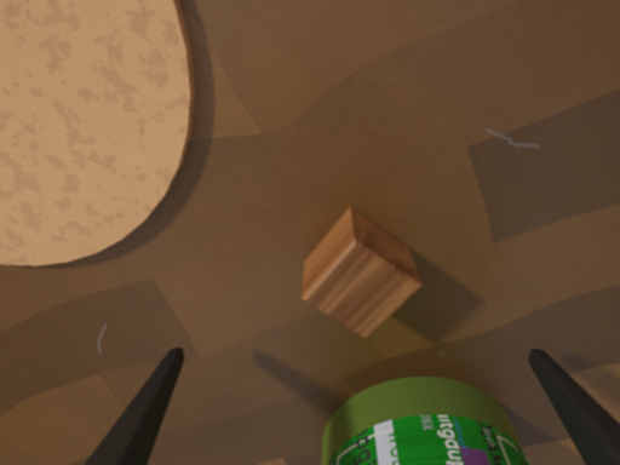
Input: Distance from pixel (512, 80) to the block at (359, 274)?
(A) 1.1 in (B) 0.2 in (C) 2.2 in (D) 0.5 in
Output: (C) 2.2 in
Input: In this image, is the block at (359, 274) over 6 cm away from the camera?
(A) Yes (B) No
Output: (A) Yes
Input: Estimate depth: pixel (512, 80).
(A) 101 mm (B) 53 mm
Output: (A) 101 mm
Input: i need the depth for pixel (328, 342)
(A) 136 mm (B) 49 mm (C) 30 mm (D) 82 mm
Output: (A) 136 mm
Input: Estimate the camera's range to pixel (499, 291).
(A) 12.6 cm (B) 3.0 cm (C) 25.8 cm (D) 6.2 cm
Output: (A) 12.6 cm
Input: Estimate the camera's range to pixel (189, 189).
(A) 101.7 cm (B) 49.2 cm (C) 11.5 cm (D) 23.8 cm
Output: (C) 11.5 cm
